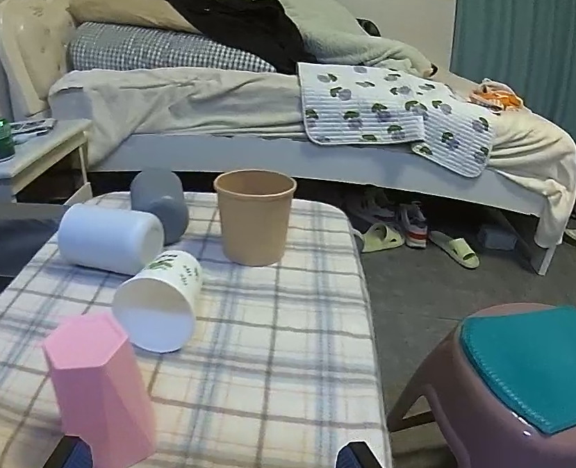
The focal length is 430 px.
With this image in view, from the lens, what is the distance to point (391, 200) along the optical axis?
5.694ft

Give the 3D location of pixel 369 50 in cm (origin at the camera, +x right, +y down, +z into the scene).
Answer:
(35.5, -76.7, 163.9)

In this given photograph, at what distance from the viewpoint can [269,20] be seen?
1.538 m

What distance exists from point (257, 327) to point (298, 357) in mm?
53

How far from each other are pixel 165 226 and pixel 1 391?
265 mm

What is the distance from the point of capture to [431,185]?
146.0 centimetres

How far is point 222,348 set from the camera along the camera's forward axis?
36.1 cm

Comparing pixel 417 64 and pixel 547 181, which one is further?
pixel 417 64

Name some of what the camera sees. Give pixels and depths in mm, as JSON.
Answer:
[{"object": "white cup", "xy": [111, 241], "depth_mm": 416}, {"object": "pink hexagonal cup", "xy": [101, 394], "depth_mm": 211}, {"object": "grey cup", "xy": [159, 204], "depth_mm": 484}, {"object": "tan cup", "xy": [253, 216], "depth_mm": 455}]

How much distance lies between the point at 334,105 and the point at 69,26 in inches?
44.26

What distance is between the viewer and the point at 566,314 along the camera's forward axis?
54.7cm

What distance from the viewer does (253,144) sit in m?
1.407

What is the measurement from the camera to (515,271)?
1.609 meters

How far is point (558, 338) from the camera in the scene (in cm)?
49.3

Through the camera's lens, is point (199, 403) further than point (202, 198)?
No

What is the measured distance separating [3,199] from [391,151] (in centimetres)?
118.0

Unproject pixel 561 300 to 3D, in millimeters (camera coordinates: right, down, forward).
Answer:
(1124, 191, 1477)
